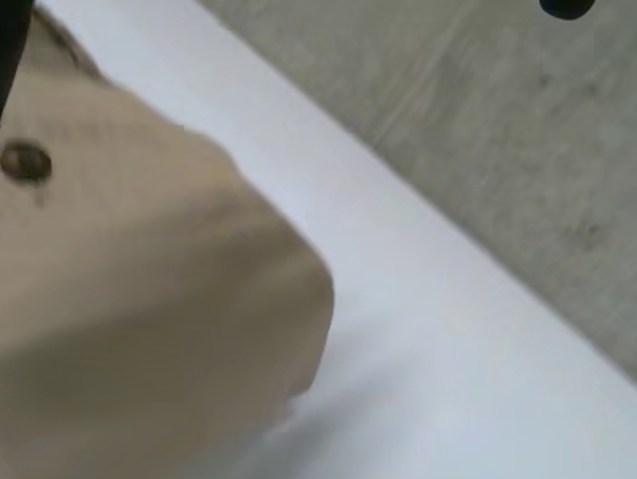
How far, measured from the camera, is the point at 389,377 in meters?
0.354

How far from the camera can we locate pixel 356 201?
521 millimetres

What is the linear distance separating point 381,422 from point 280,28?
49.5cm

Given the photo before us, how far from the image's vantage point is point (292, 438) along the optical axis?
10.98 inches

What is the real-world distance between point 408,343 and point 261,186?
14.7 centimetres

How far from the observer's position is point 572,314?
570 millimetres

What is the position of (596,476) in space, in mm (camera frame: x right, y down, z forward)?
(165, 141, 394)

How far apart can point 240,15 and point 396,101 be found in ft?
0.734

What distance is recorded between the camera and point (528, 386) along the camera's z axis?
17.15 inches

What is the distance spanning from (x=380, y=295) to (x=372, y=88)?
0.954ft

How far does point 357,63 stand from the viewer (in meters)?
0.643

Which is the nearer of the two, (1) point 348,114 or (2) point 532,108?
(2) point 532,108

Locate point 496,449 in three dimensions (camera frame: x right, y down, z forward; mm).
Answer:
(97, 114, 357)

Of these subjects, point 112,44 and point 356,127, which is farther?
point 356,127

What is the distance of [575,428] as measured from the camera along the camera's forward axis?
42.6cm

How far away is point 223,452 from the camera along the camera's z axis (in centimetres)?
25.3
